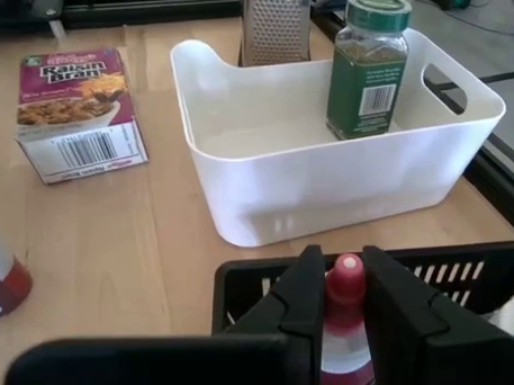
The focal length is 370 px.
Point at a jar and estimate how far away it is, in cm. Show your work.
Pixel: (370, 68)
Endpoints: (331, 65), (403, 73)
Span in pixels = √((403 - 331)² + (73 - 65)²) = 72 px
True span ≈ 5.4 cm
Depth = focal length × true span / span in pixels = 370 × 5.4 / 72 = 27.8 cm
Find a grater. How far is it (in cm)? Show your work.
Pixel: (278, 27)
Endpoints: (242, 33), (309, 33)
Span in pixels = 309 - 242 = 67 px
True span ≈ 6.4 cm
Depth = focal length × true span / span in pixels = 370 × 6.4 / 67 = 35.3 cm
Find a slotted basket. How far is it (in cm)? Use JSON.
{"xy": [480, 276], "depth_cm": 19.2}
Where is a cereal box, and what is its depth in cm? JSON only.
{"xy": [68, 113], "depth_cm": 25.6}
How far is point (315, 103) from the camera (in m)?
0.320
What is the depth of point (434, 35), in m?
2.675
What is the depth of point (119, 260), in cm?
22.5
